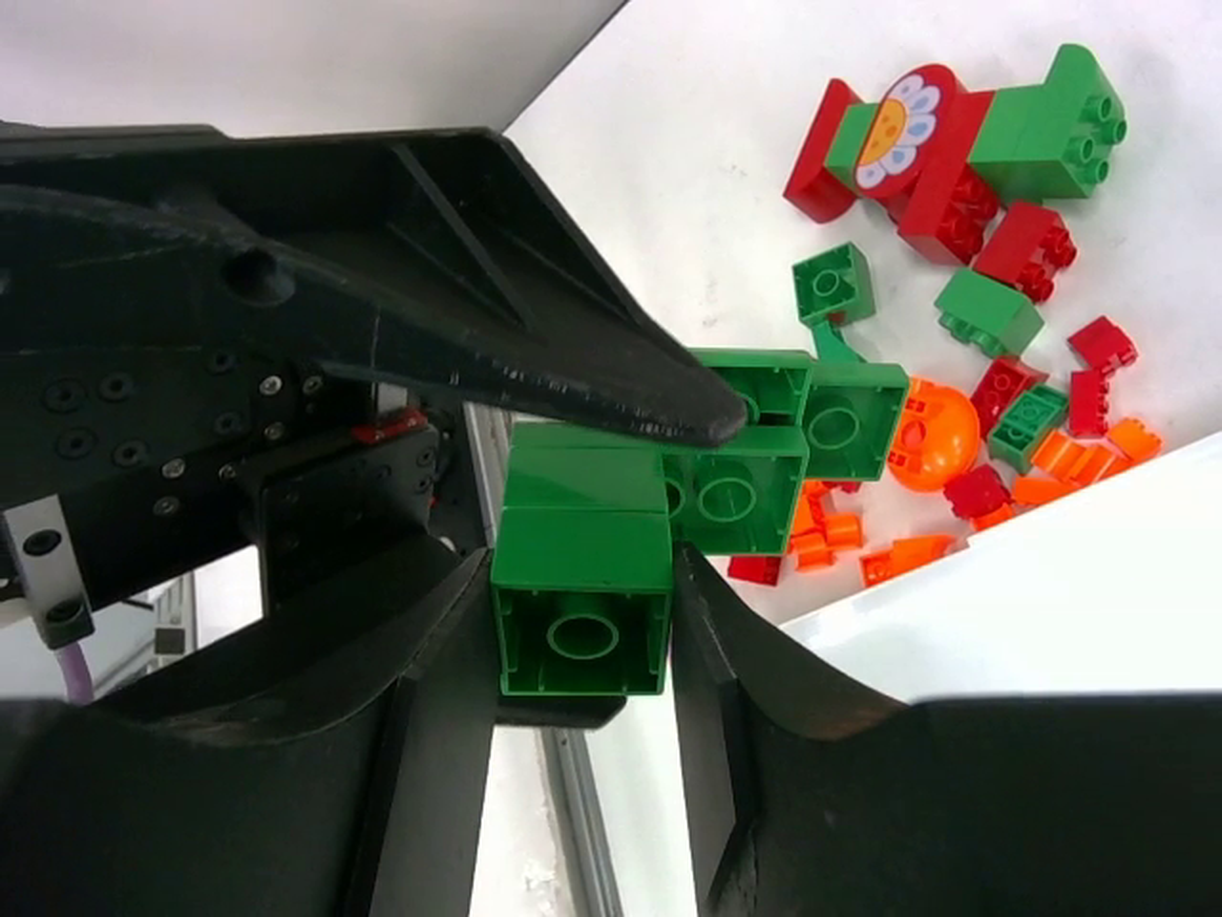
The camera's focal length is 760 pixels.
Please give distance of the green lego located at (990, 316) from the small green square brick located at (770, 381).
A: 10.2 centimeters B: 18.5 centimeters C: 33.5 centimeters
B
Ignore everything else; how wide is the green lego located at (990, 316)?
2.5 centimeters
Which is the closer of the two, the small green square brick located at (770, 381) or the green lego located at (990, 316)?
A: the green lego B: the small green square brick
B
